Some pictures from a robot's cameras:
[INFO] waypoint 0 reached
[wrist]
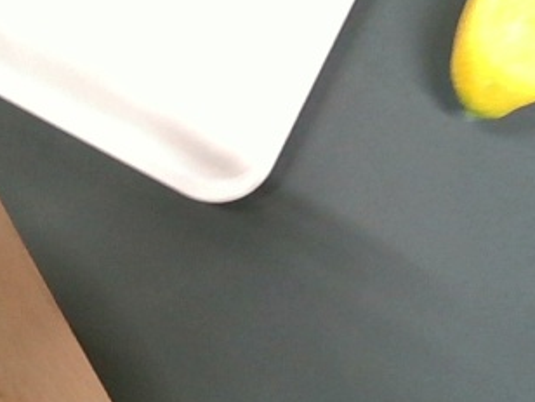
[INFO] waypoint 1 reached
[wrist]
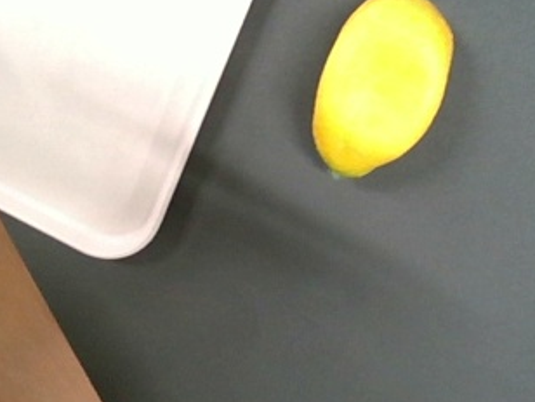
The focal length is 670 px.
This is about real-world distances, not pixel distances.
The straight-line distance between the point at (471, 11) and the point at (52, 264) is 10.2 inches.
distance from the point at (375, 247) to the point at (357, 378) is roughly 3.0 inches
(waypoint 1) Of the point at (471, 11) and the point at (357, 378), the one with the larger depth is the point at (357, 378).
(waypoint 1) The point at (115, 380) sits 15.5 inches from the camera.
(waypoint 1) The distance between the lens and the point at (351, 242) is 13.7 inches.
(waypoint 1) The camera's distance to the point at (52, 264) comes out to 15.1 inches.
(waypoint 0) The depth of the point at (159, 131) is 13.9 inches.
